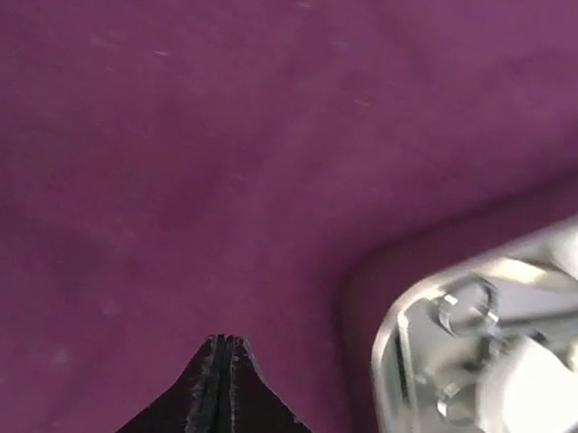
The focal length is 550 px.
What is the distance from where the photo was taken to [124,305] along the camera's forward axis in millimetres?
193

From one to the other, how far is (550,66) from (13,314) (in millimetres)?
230

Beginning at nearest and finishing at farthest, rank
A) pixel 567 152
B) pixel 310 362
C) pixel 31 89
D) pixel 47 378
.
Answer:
pixel 31 89 → pixel 47 378 → pixel 310 362 → pixel 567 152

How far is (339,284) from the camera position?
22.6 centimetres

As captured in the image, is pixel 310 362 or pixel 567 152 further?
pixel 567 152

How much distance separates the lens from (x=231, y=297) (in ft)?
0.69

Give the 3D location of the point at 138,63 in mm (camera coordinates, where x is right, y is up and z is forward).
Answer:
(-48, 48, 174)

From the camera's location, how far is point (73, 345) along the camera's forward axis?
7.48 inches

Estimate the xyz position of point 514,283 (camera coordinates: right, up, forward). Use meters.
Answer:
(0.106, -0.032, 0.264)

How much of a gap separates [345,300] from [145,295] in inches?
3.27

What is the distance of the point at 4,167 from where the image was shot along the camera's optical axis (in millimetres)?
166

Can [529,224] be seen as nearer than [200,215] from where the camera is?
No

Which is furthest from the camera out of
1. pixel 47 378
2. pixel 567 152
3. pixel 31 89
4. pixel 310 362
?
pixel 567 152

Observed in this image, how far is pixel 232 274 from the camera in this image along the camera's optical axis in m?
0.21

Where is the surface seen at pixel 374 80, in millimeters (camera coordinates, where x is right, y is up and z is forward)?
(31, 49, 207)

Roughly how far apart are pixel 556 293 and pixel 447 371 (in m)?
0.07

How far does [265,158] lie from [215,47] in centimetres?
4.1

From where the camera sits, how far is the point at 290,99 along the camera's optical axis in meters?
0.20

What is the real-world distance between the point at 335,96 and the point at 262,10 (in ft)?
0.13

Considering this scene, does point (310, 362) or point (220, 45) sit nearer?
point (220, 45)

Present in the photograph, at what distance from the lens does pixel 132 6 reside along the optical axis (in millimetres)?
169

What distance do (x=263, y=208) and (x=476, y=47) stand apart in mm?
104

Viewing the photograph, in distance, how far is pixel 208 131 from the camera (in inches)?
7.40
